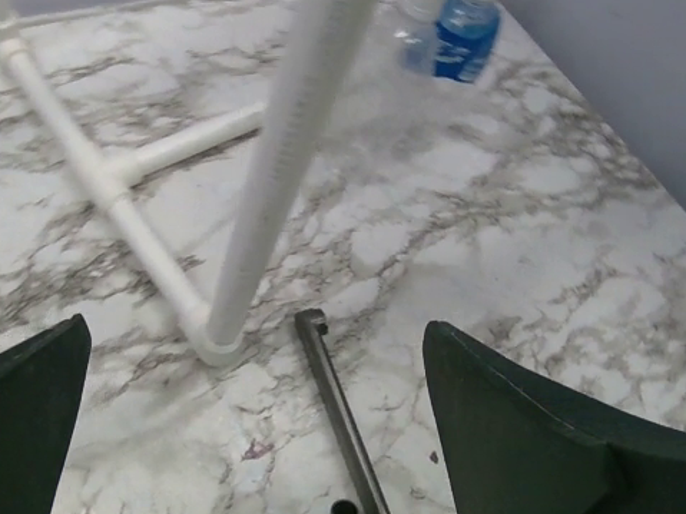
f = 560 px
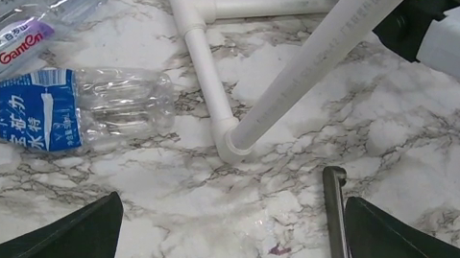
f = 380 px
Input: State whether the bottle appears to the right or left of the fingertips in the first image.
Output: right
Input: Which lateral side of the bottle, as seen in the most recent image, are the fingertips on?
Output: right
